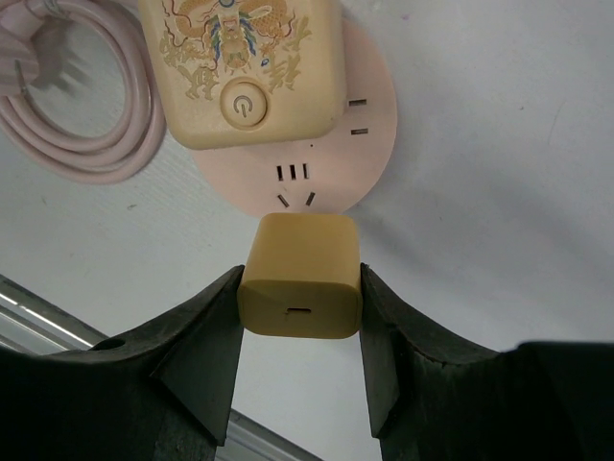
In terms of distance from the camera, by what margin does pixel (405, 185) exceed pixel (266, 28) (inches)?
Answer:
4.1 inches
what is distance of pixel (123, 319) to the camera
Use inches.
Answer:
10.6 inches
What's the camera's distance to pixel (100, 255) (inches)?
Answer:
9.8 inches
